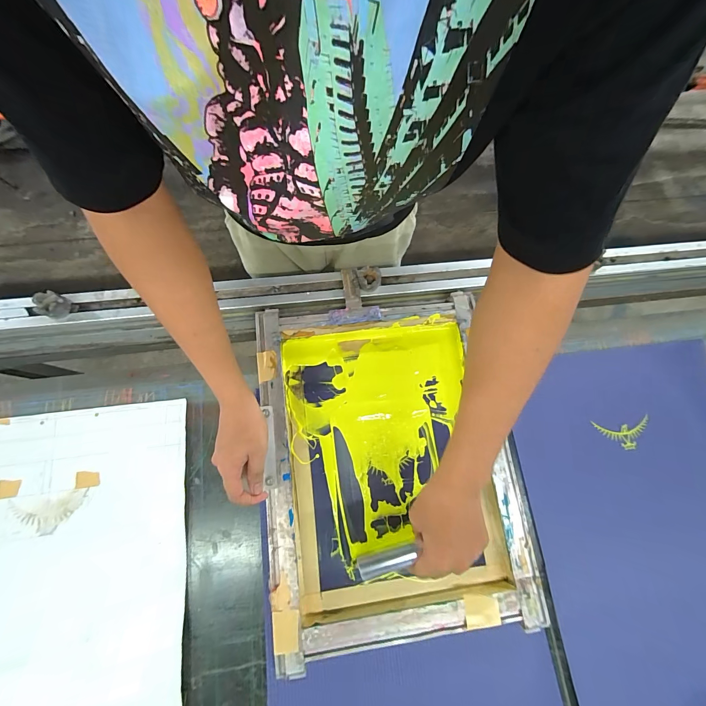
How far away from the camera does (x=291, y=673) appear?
402 mm

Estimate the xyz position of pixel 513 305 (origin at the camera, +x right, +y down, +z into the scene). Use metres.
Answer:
(0.147, -0.044, 0.285)

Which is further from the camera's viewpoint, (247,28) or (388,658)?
(388,658)

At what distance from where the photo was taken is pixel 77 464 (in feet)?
1.563

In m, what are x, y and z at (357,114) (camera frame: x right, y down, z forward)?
(0.003, -0.167, 0.219)

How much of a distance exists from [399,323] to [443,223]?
4.256 feet

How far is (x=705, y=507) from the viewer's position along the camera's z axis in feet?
1.583

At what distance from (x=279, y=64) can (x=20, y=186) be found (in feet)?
6.810

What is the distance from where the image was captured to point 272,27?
0.611 ft

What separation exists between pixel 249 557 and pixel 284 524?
0.256ft

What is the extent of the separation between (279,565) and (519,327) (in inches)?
17.00

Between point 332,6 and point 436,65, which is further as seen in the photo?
point 436,65

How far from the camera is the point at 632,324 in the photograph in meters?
0.594

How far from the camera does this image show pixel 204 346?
363mm

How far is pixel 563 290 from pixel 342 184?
0.707 feet

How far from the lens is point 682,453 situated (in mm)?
502

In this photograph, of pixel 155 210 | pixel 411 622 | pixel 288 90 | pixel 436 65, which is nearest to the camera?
pixel 436 65

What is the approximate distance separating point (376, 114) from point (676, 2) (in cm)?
15.2

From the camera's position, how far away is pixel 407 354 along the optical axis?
1.794 feet

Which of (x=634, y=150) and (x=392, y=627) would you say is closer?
(x=634, y=150)

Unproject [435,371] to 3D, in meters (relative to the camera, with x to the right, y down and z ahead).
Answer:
(0.141, 0.031, 0.538)

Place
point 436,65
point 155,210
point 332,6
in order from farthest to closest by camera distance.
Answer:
point 155,210 > point 436,65 > point 332,6

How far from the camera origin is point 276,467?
462mm
